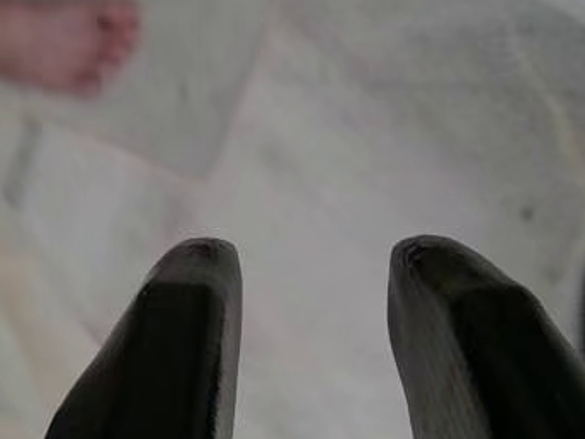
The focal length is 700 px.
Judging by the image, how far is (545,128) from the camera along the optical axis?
601 millimetres

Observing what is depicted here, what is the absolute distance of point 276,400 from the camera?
0.64 metres

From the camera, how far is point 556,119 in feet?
1.97

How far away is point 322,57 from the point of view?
0.63 meters

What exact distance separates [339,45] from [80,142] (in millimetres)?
266

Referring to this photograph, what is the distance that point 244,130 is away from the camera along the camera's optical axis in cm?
64.0

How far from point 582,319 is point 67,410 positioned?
0.60m

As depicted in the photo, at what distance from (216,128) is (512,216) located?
27.8 centimetres

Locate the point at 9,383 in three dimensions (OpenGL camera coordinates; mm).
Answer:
(-289, -167, -690)

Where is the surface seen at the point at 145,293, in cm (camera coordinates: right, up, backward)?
(-1.6, -0.8, -7.6)

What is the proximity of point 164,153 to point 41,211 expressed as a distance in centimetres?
14.2

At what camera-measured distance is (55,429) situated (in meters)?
0.06

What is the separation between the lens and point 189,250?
0.292ft

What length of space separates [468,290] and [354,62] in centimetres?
56.8

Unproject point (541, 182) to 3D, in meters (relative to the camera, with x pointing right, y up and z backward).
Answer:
(0.214, 0.031, -0.603)

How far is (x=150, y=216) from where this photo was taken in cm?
65.7

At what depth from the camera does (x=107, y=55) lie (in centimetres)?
64.9

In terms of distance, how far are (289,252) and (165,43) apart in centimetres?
23.1
